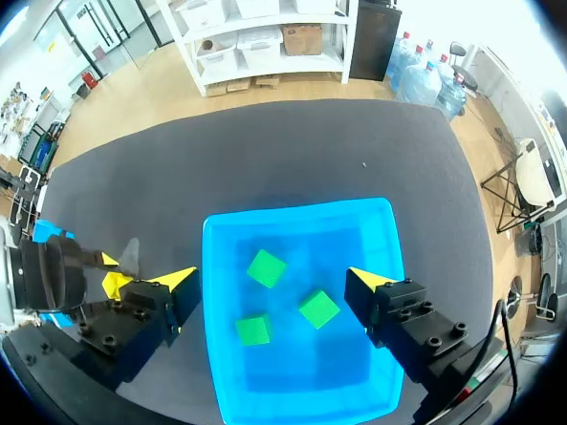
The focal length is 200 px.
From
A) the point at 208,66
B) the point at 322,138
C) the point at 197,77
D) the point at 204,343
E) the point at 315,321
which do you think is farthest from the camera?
the point at 197,77

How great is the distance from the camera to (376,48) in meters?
0.925

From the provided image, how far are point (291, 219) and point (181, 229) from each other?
165mm

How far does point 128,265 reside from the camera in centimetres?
23.8

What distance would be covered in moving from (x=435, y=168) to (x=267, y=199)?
261mm

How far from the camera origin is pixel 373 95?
3.797 ft

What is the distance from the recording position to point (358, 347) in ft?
0.610

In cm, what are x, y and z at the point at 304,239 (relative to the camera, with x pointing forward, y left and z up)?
(22.8, -2.4, -3.0)

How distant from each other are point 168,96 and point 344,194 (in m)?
1.881

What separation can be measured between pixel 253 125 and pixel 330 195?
0.515 feet

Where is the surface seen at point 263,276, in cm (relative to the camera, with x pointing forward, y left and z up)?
(19.9, 2.0, -6.6)

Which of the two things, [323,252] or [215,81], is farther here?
[215,81]

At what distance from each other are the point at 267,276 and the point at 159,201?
0.199 m

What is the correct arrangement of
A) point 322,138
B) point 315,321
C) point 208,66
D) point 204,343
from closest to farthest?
point 315,321, point 204,343, point 322,138, point 208,66

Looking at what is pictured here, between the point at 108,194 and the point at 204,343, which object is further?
the point at 108,194

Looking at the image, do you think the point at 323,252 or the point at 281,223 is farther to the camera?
the point at 323,252

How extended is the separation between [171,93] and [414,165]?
1.951 meters

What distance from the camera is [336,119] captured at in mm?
278

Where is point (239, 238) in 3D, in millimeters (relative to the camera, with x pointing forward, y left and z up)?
(229, 51, -30)

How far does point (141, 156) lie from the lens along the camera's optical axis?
0.297 meters

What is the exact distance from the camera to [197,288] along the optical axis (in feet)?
0.345

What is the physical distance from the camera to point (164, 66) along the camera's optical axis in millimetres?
1608

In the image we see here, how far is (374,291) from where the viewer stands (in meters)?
0.084
